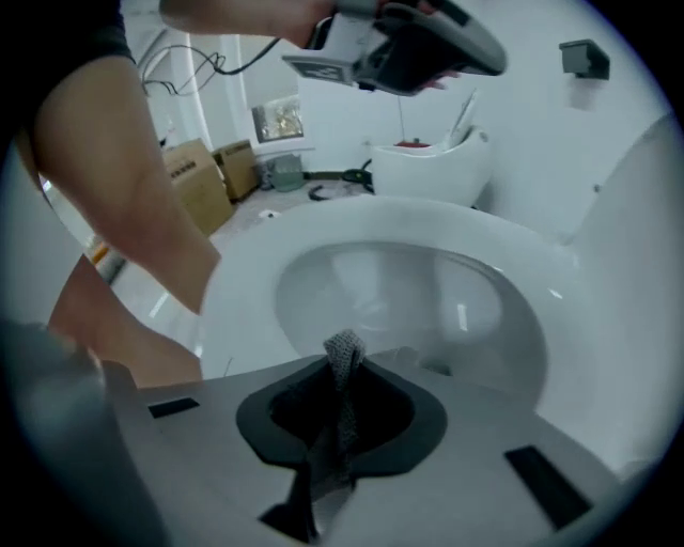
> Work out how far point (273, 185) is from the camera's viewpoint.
Approximately 158.0 cm
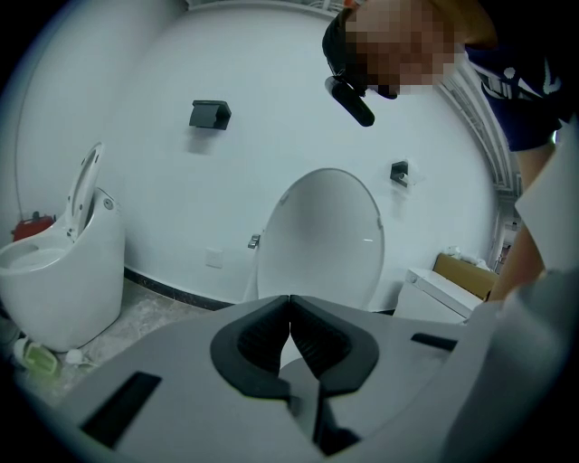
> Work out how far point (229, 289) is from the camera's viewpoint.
Approximately 73.5 cm
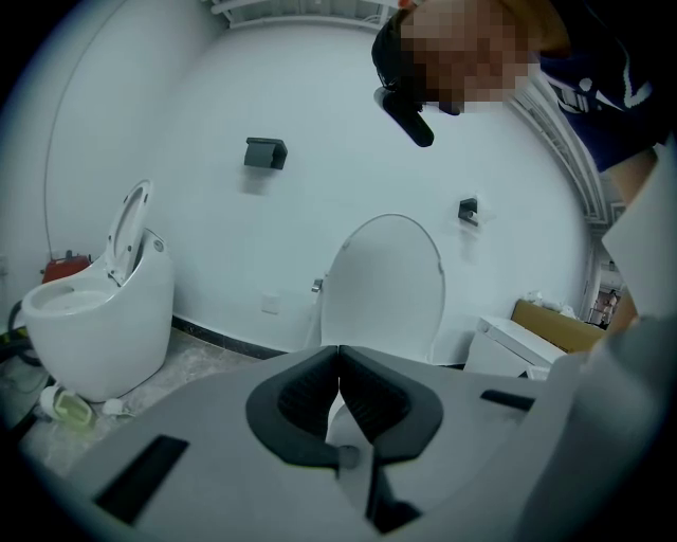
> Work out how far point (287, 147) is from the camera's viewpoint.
Approximately 70.3 cm
